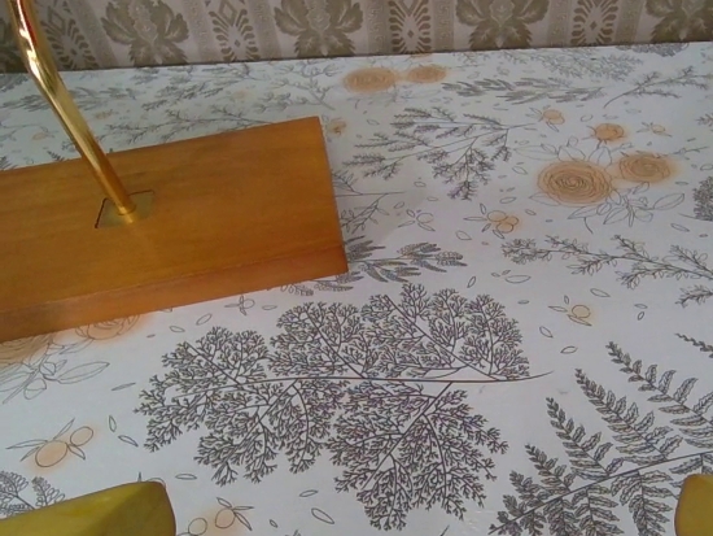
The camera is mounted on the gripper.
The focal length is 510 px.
By how much, and which way, is the wooden stand @ (169, 219) off to the side of the gripper? Report lengths in centimetres. Digits only. Use signs: + is right.
-12
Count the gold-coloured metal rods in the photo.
There is one gold-coloured metal rod.
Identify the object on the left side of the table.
It is a wooden base with a shiny gold-coloured metal rod rising from it.
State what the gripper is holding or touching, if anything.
Nothing
